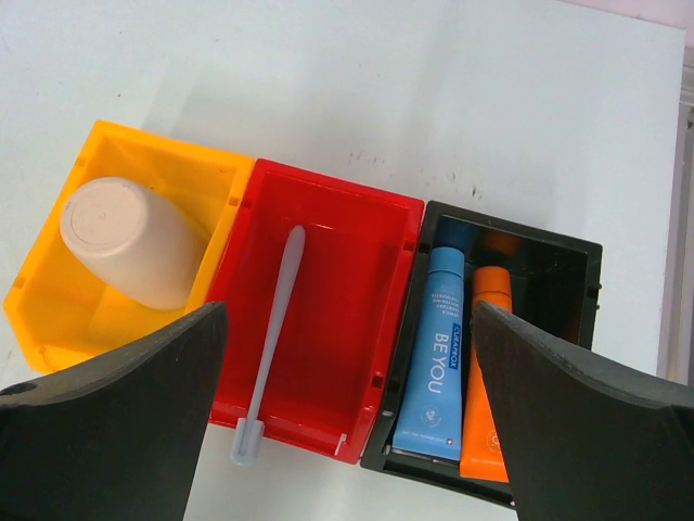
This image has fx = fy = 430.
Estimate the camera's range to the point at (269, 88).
0.403m
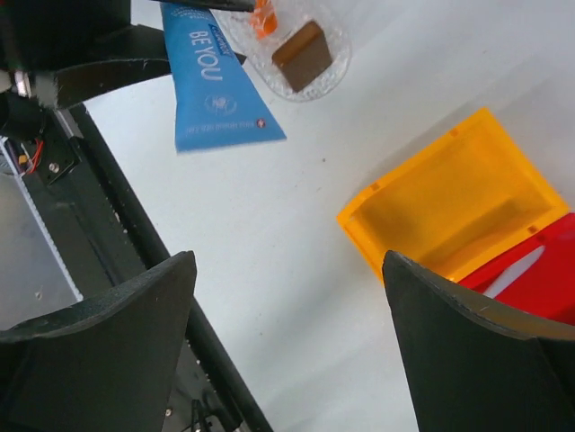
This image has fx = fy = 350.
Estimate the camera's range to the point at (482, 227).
0.387m
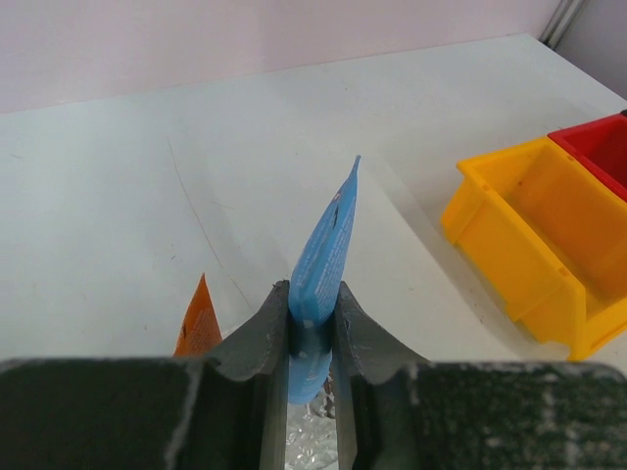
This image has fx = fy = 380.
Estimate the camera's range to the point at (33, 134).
0.398m
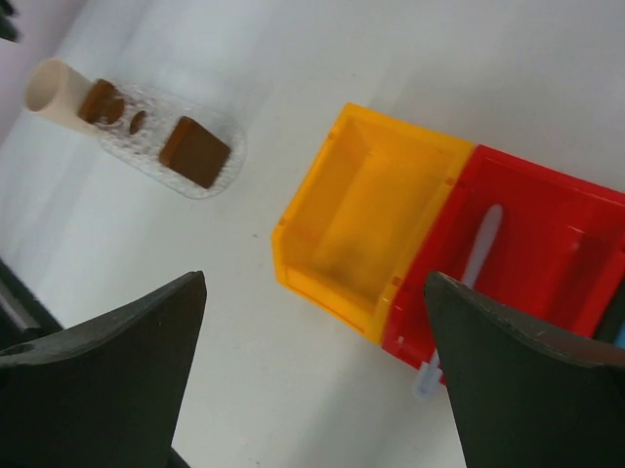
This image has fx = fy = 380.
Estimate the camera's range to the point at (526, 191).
0.298m
